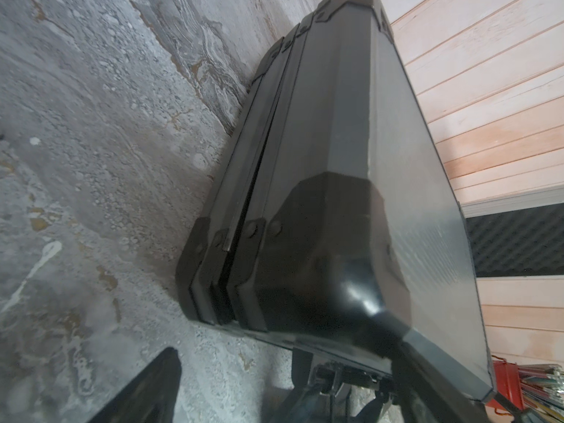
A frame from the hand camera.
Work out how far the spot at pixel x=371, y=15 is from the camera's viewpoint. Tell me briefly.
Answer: The range from the camera to the spot at pixel x=371, y=15 is 14.4 cm.
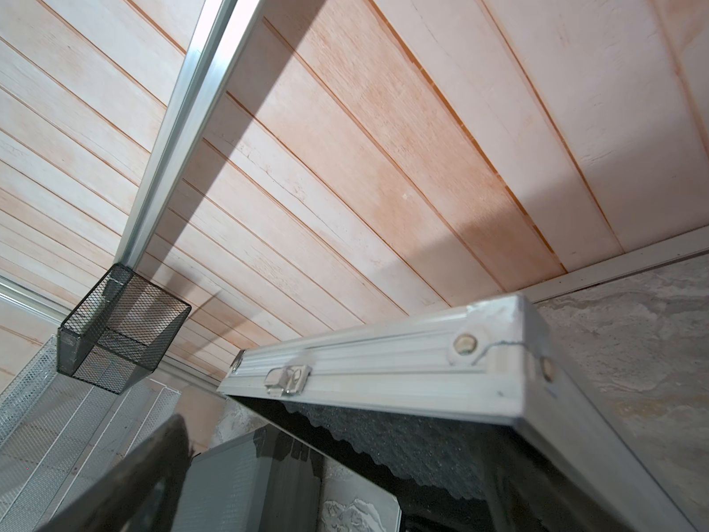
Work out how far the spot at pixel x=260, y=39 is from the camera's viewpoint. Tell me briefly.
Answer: The range from the camera to the spot at pixel x=260, y=39 is 24.2 cm.
